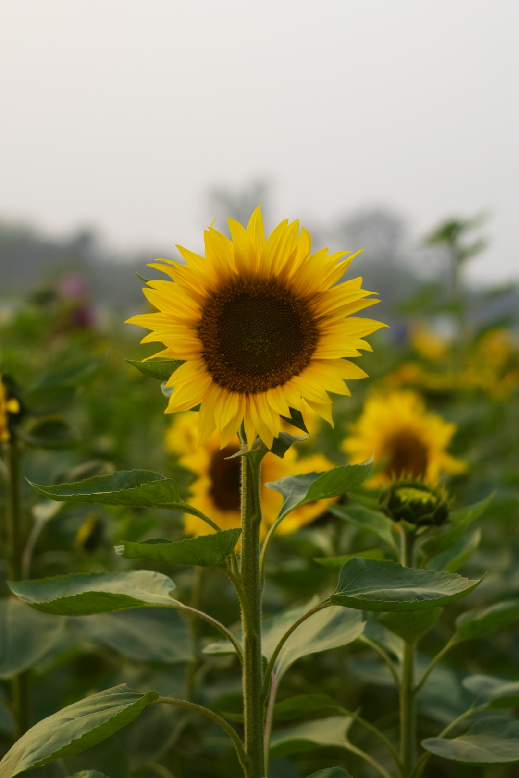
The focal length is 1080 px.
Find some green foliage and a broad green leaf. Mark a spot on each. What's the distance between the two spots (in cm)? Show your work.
Green foliage: pixel (96, 592), depth: about 61.5 cm
Broad green leaf: pixel (122, 492), depth: about 60.1 cm
Offset in the image plane: about 6.1 cm
Depth offset = 61.5 - 60.1 = 1.4 cm
Straight-line distance = sqrt(offset in the image plane^2 + depth offset^2) = sqrt(6.1^2 + 1.4^2) = 6.3 cm
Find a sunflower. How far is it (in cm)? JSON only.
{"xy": [257, 328], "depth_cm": 71.2}
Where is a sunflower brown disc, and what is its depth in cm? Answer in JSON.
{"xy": [256, 336], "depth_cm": 71.0}
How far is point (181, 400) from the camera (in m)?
0.67
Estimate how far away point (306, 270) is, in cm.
70.4
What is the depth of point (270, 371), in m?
0.70
